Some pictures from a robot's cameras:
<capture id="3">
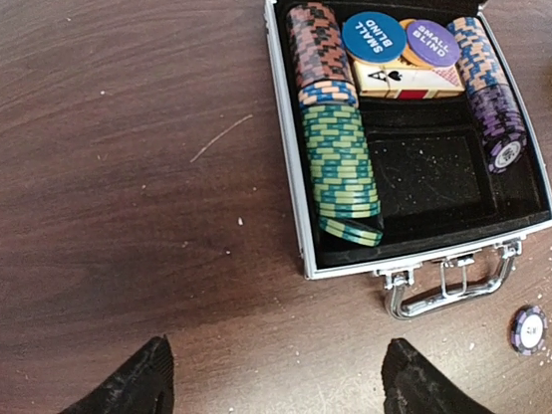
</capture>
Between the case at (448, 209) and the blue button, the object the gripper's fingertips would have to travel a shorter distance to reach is the case.
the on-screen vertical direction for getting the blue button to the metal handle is down
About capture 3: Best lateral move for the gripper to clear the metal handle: left.
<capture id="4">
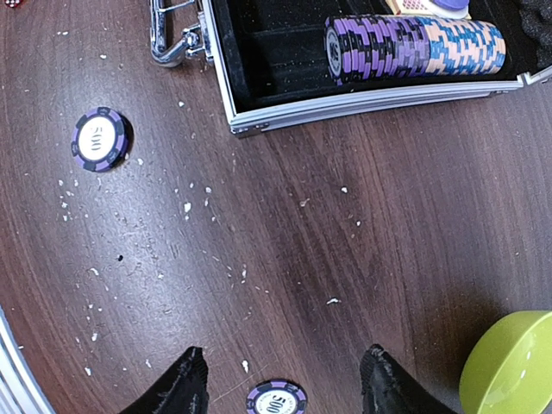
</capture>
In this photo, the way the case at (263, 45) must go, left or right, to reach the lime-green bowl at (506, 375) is right.
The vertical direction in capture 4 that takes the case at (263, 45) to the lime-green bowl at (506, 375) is down.
